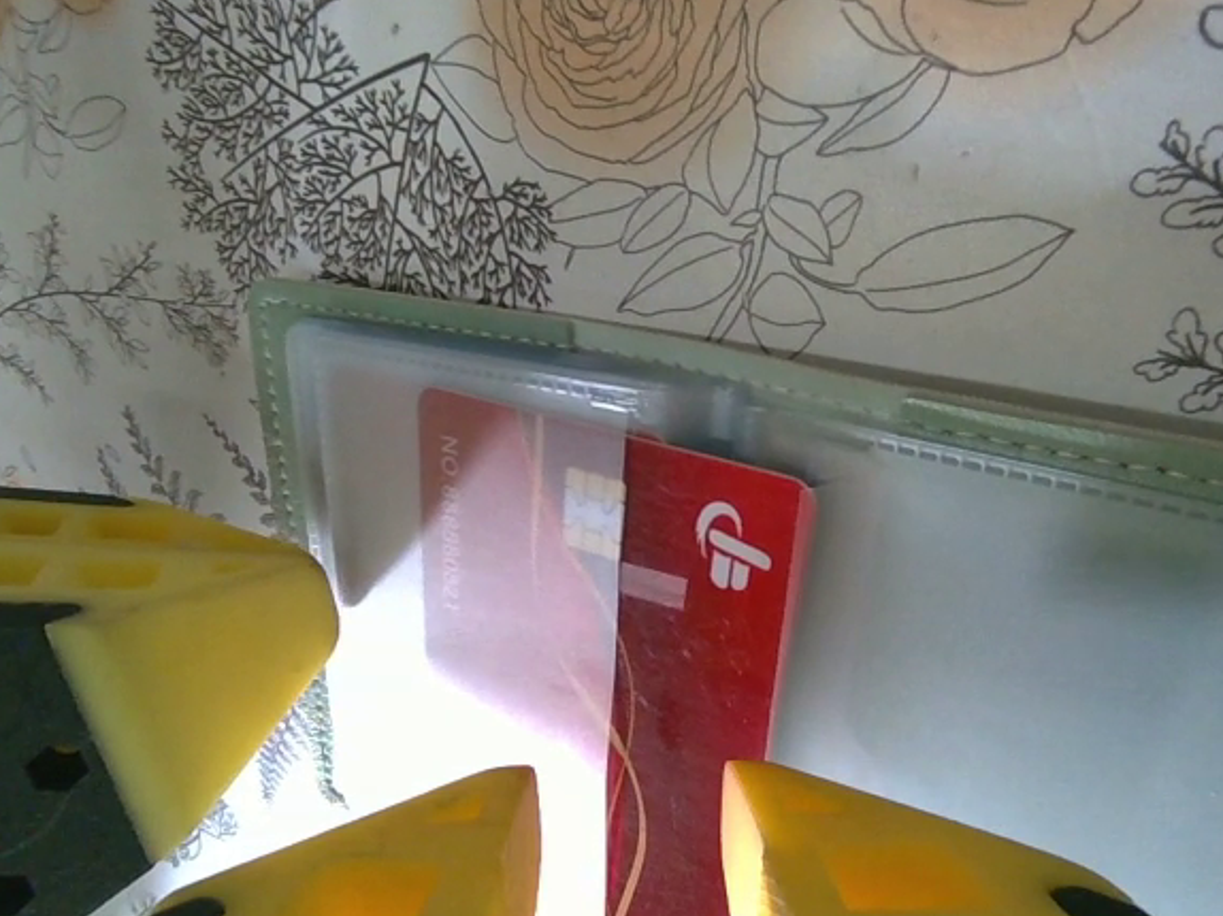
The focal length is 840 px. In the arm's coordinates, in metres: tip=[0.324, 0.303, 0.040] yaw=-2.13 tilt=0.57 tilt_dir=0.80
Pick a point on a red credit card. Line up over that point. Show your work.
Red credit card: pixel (712, 616)
Spot straight below the gripper: (699, 729)
Error right in the picture ≈ 0.002 m
Error up in the picture ≈ 0.016 m
Picture right, in the arm's axes = (cos(yaw), sin(yaw)) = (cos(-2.13), sin(-2.13)) = (-0.531, -0.848)
Picture up, in the arm's axes = (-sin(yaw), cos(yaw)) = (0.848, -0.531)
Move = error right · picture right + error up · picture up = 0.002 · (-0.531, -0.848) + 0.016 · (0.848, -0.531) = (0.013, -0.010) m
Target = tip + move = (0.324, 0.303) + (0.013, -0.010) = (0.337, 0.293) m
Length of the move = √(0.013² + (-0.010)²) = 0.016 m
Lined up before the move (within 0.02 m)? 0.016 < 0.02, so yes
